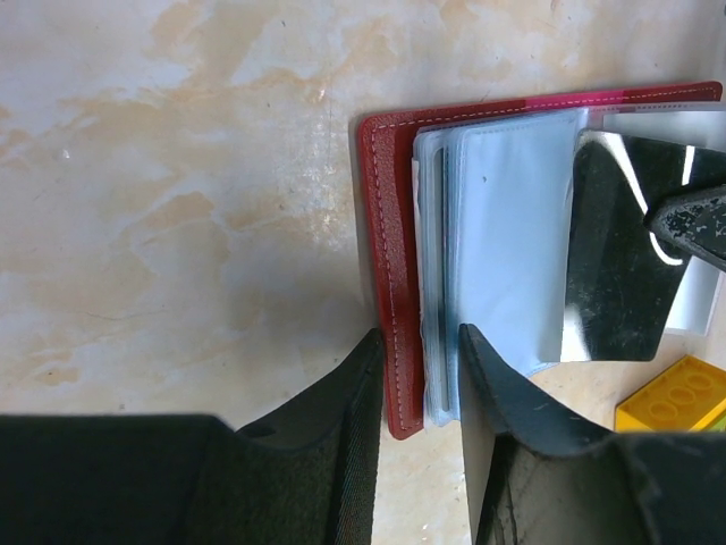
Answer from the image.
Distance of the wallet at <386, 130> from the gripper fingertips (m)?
0.06 meters
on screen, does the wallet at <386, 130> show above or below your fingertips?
above
